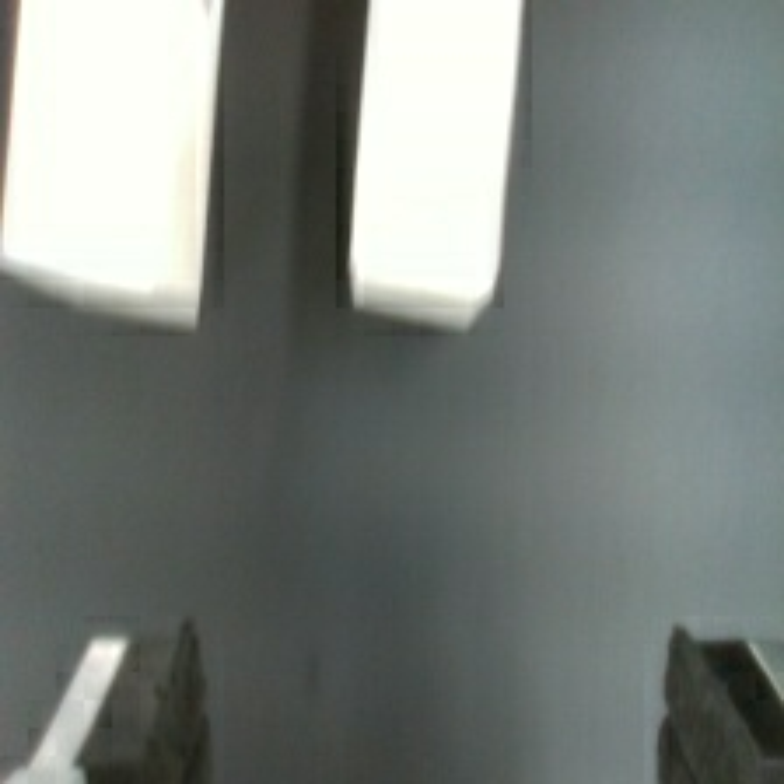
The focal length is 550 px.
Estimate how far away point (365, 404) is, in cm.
14.2
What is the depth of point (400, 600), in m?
0.140
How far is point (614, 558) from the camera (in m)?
0.144
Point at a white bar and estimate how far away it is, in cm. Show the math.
Location: (435, 117)
Opposite edges: (357, 153), (507, 166)
Size in pixels = sqrt((507 - 357)^2 + (166 - 153)^2) = 151 px
Actual size: about 3.0 cm
Depth = focal length * actual size / size in pixels = 550 * 3.0 / 151 = 10.9 cm
